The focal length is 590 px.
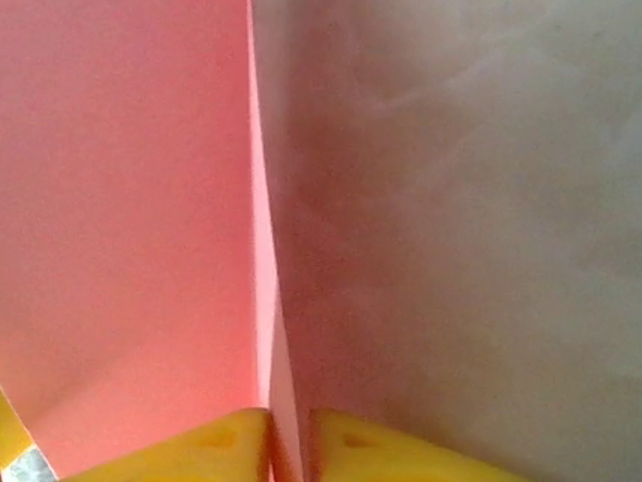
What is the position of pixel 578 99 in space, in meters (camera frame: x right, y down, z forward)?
(0.028, -0.015, 0.064)

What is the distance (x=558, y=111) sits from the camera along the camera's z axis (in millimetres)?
66

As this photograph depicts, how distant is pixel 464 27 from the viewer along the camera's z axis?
73 mm

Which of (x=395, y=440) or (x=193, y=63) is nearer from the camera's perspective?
(x=395, y=440)

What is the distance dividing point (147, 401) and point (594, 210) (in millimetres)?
99

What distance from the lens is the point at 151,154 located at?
117 millimetres

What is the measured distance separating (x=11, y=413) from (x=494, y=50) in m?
0.164

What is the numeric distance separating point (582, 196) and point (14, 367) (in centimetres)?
12.0

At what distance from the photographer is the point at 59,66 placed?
115 millimetres

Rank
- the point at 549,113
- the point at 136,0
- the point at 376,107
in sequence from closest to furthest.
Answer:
the point at 549,113, the point at 376,107, the point at 136,0

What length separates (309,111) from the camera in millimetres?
99

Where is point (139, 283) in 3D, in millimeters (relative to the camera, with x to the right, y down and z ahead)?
(-38, 9, 122)

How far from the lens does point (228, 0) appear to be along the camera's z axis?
110 mm

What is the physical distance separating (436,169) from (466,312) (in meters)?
0.019

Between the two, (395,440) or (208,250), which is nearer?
(395,440)

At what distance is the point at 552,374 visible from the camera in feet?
0.235

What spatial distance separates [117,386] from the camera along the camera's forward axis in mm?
126

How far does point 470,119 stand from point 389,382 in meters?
0.043

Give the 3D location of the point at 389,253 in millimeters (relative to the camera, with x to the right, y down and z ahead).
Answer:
(10, 2, 90)

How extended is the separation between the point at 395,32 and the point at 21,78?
80mm

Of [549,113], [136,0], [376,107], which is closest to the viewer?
[549,113]

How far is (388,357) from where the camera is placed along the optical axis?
0.307 ft

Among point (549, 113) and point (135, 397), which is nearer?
point (549, 113)
